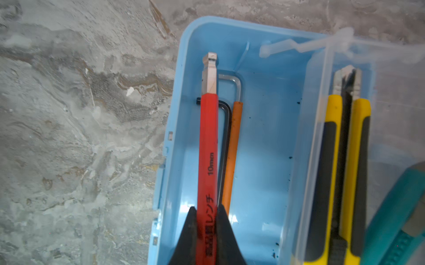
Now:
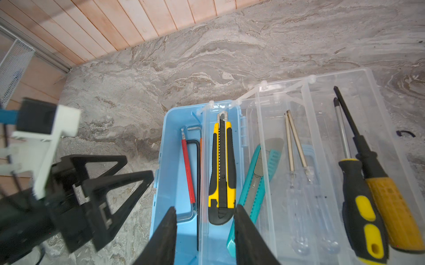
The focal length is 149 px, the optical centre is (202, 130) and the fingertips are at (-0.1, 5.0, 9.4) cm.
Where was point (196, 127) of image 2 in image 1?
[227, 78]
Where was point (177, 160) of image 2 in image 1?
[187, 133]
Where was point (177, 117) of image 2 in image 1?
[206, 44]
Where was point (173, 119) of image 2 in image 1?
[199, 46]
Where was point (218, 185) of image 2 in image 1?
[328, 247]
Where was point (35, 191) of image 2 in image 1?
out of view
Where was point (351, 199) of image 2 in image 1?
out of view
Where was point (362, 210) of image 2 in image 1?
out of view
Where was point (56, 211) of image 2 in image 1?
out of view
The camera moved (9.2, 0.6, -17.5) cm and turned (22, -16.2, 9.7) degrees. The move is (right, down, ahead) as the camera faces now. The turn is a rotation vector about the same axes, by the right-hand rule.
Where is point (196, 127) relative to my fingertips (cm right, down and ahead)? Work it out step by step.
In image 1: (227, 78)
Lens distortion: small
Corrected for the turn = (227, 78) rotated by (-22, 16.2, -9.7) degrees = (266, 128)
Shift in x = 266 - 196 = 70 px
Pixels from centre = 266 - 202 = 64 px
Depth = (focal length * move right - pixels from centre * move ahead) / shift = (149 * 9.2 - 64 * (-17.5)) / 70 = (1370.8 - (-1120)) / 70 = 2490.8 / 70 = 35.6 cm
Right of the camera ≈ -1.5 cm
Down from the camera ≈ -0.5 cm
Offset = (right, down, depth) - fingertips = (-1.5, -0.5, 35.6) - (-0.1, 5.0, 9.4) = (-1.4, -5.5, 26.2) cm
Would the fingertips close on that exact spot? no
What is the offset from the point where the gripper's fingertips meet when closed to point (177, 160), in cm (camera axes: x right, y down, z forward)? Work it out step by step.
In image 1: (187, 133)
Lens distortion: small
Corrected for the turn = (187, 133) rotated by (-22, 16.2, -9.7) degrees = (236, 193)
Shift in x = 236 - 177 = 59 px
Pixels from centre = 236 - 202 = 34 px
Depth = (focal length * move right - pixels from centre * move ahead) / shift = (149 * 9.2 - 34 * (-17.5)) / 59 = (1370.8 - (-595)) / 59 = 1965.8 / 59 = 33.3 cm
Right of the camera ≈ -5.6 cm
Down from the camera ≈ 6.3 cm
Offset = (right, down, depth) - fingertips = (-5.6, 6.3, 33.3) - (-0.1, 5.0, 9.4) = (-5.5, 1.3, 23.9) cm
Would the fingertips close on that exact spot? no
